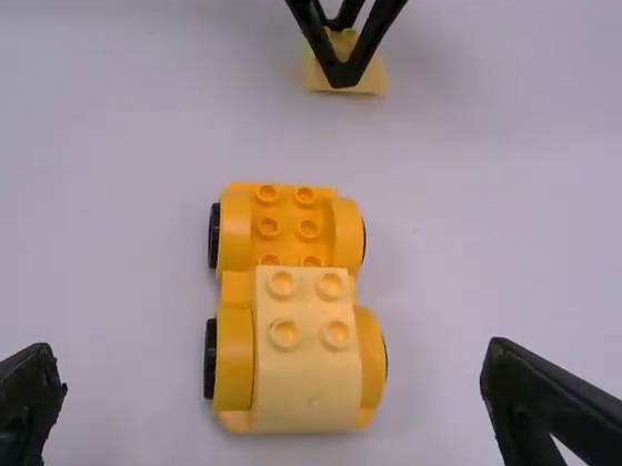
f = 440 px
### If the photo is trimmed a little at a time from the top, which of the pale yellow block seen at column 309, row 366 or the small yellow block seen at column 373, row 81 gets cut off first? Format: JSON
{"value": "the small yellow block"}

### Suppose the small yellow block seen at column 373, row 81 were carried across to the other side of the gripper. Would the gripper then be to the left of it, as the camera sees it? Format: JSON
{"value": "no"}

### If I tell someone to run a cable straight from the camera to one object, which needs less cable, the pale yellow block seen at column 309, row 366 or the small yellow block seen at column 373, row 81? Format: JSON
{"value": "the pale yellow block"}

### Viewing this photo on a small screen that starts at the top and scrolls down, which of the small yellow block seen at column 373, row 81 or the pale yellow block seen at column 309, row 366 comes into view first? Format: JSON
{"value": "the small yellow block"}

